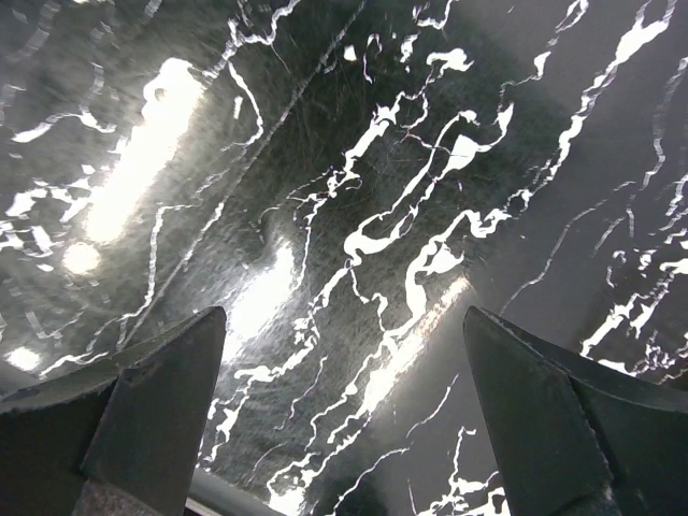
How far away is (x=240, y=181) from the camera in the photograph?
23.0 cm

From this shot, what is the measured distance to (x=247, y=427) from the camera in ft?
0.87

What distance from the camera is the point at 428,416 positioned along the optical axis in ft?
0.89

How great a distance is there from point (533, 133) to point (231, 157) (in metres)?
0.17

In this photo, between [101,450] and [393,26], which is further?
[393,26]

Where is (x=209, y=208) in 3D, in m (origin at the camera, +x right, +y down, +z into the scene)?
(-0.077, -0.030, 0.233)

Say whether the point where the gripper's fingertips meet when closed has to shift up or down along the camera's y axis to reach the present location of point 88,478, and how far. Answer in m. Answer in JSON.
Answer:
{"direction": "down", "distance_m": 0.018}

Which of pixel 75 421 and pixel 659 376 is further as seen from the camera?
pixel 659 376

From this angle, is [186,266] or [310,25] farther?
[186,266]

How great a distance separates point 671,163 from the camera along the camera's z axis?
242 millimetres

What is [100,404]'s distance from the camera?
0.07 meters

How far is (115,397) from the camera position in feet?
0.26

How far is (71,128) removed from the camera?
0.718ft

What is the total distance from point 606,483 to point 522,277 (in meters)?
0.20

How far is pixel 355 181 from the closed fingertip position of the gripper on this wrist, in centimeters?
10.7

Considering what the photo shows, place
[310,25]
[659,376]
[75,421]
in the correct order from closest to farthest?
[75,421] < [310,25] < [659,376]

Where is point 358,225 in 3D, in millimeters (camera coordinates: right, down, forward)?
(6, -21, 240)

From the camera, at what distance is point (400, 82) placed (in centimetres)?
22.3

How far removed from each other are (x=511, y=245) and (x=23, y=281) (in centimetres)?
28.2

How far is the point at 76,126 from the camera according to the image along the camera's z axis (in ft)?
0.72

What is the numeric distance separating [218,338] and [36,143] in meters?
0.17

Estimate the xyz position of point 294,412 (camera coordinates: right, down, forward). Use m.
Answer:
(-0.034, 0.095, 0.266)

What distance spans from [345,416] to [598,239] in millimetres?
190

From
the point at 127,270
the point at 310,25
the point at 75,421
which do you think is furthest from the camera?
the point at 127,270

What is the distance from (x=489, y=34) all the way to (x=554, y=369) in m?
0.20

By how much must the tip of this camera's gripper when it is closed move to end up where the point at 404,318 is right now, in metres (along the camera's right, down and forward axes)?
(0.036, 0.015, 0.106)

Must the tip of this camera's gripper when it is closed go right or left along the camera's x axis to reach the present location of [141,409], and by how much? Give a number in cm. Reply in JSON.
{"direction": "left", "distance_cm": 4.3}
